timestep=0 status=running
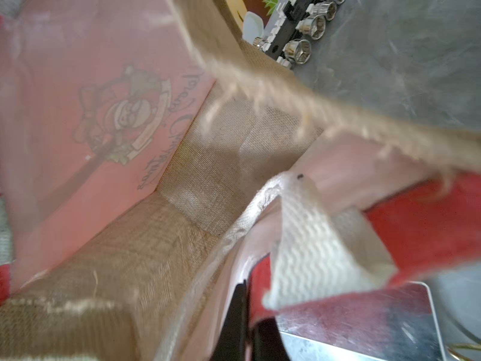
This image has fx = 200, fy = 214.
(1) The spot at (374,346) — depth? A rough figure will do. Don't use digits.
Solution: nineteen centimetres
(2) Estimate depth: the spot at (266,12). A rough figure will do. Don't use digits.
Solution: forty-seven centimetres
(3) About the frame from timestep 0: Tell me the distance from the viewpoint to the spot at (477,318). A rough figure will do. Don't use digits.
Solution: sixteen centimetres
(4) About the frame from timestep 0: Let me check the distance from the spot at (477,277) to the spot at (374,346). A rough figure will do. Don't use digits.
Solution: ten centimetres
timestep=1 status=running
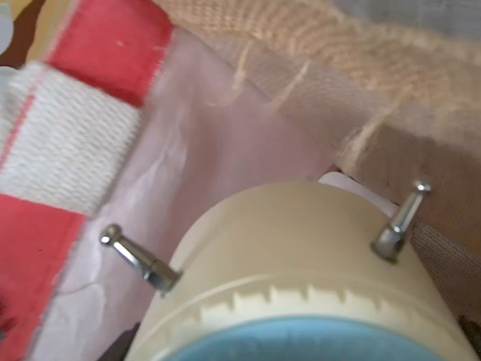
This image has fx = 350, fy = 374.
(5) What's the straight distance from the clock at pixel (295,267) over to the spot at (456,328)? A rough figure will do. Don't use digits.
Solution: three centimetres
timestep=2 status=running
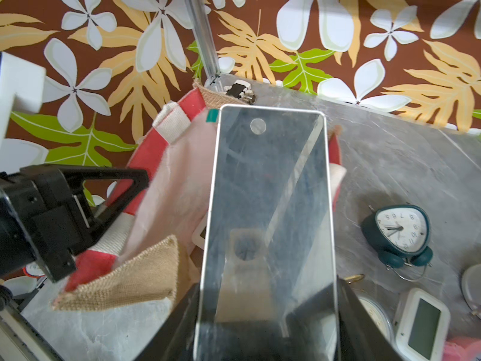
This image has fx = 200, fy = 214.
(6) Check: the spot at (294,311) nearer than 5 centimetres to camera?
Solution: no
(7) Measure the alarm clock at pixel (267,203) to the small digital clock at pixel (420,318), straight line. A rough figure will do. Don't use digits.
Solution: thirty-five centimetres
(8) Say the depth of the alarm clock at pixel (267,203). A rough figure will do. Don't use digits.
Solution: eight centimetres
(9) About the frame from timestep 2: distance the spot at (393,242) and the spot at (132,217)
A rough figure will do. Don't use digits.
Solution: thirty-eight centimetres
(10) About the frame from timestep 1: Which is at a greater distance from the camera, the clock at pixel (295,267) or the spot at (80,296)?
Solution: the spot at (80,296)
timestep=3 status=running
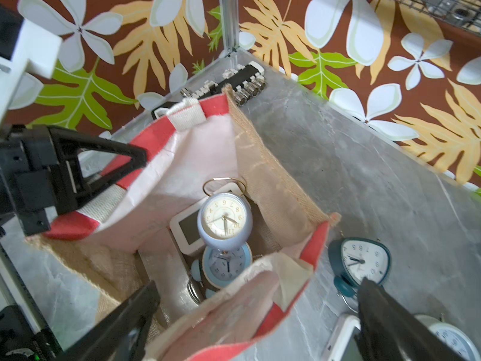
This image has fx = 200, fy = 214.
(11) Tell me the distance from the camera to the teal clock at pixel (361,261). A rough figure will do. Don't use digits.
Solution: thirty-three centimetres
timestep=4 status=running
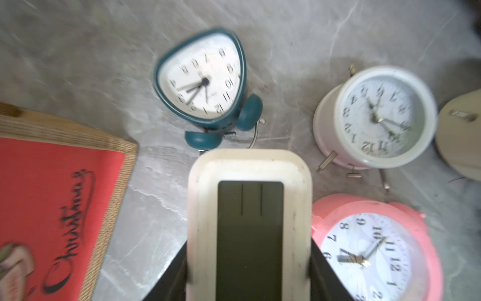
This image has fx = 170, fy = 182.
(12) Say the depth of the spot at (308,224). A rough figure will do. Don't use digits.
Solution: seven centimetres
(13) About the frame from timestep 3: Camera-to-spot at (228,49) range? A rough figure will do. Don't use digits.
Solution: sixty-seven centimetres
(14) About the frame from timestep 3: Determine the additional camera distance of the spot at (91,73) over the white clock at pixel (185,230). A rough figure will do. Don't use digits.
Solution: eight centimetres
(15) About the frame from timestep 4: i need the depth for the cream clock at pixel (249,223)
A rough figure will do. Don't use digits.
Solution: seven centimetres
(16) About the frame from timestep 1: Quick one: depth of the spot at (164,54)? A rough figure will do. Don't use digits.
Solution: twelve centimetres
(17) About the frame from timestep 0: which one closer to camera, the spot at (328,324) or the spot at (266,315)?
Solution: the spot at (266,315)
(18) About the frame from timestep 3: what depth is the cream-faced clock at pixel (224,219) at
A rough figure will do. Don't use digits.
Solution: thirty-one centimetres
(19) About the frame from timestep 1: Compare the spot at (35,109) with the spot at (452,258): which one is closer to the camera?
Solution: the spot at (35,109)
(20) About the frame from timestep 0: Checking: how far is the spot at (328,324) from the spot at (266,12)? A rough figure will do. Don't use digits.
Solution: fifty-seven centimetres
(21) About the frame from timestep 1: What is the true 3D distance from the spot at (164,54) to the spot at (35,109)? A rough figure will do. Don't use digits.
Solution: four centimetres
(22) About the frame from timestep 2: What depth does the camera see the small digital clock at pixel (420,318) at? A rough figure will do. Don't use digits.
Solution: twenty-seven centimetres
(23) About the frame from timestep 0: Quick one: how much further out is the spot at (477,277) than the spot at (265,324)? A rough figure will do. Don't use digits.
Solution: ten centimetres
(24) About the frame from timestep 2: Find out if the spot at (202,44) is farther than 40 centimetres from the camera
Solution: yes
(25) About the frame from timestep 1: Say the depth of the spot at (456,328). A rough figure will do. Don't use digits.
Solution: six centimetres
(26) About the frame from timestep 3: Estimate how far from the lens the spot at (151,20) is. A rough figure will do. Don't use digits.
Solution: forty-six centimetres
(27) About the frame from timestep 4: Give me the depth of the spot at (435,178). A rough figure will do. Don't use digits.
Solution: eighteen centimetres
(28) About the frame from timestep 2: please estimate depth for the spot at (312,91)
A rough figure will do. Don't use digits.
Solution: fifty-eight centimetres
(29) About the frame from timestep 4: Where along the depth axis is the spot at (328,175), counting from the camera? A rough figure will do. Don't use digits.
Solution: nineteen centimetres
